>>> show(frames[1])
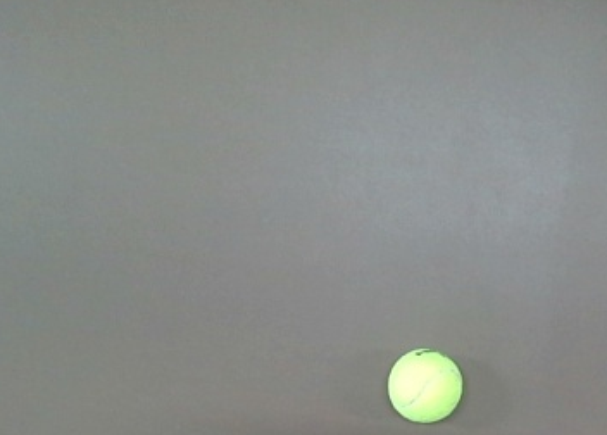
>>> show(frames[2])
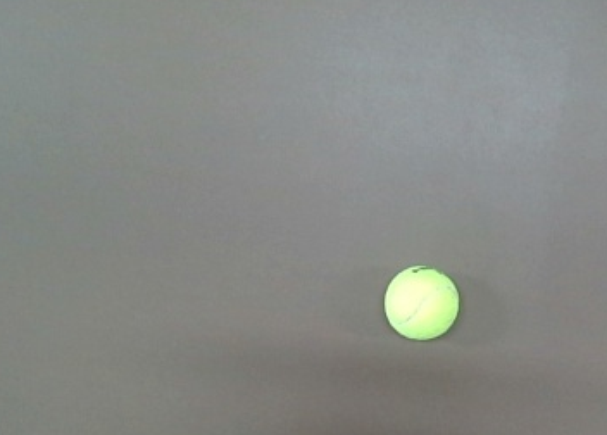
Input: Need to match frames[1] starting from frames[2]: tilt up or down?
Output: up
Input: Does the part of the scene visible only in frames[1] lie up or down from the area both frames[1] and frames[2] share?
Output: up
